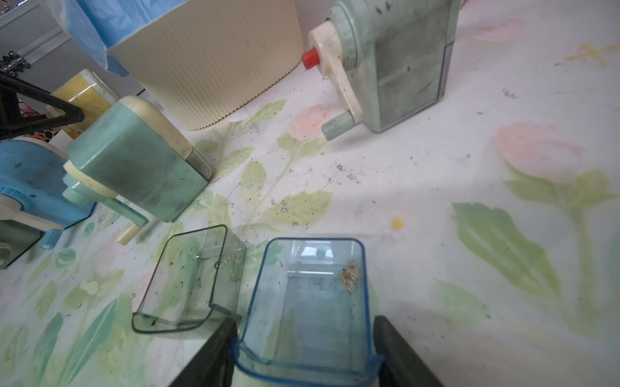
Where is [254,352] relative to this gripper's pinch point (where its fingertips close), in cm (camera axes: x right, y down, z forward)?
(-2.8, 2.6, 2.4)

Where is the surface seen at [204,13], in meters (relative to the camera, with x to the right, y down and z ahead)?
(-0.086, -0.153, 0.188)

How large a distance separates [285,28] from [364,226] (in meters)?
0.23

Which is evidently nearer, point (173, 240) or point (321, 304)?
point (321, 304)

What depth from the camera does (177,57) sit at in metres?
0.20

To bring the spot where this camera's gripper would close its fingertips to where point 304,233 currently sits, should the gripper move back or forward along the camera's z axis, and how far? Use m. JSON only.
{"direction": "forward", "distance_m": 0.051}

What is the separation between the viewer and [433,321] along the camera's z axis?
0.328ft

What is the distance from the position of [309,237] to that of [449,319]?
0.268 ft

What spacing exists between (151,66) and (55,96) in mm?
170

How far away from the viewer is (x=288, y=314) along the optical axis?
123mm

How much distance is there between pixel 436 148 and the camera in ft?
0.47

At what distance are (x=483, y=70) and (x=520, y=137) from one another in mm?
69

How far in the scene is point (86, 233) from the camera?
9.40 inches

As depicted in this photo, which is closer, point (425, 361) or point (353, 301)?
point (425, 361)

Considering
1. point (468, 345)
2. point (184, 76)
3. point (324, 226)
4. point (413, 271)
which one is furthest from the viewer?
point (184, 76)

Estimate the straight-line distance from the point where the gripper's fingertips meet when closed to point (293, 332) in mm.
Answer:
27

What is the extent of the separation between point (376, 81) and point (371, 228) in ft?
0.28

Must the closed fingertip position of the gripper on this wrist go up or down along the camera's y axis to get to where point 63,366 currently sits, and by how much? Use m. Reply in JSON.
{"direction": "down", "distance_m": 0.061}

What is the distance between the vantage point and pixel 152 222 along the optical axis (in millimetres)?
208

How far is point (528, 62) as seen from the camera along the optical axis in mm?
156

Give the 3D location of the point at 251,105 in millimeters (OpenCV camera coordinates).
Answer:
(-63, -107, 258)

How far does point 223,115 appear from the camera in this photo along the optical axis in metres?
0.26

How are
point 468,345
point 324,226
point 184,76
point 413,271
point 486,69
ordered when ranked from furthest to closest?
point 184,76, point 486,69, point 324,226, point 413,271, point 468,345

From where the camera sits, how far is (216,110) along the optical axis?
10.06 inches

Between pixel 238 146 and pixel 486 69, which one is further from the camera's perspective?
pixel 238 146

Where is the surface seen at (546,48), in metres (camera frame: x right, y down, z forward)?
(0.175, -0.104, 0.157)

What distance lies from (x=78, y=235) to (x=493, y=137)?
39.0 centimetres
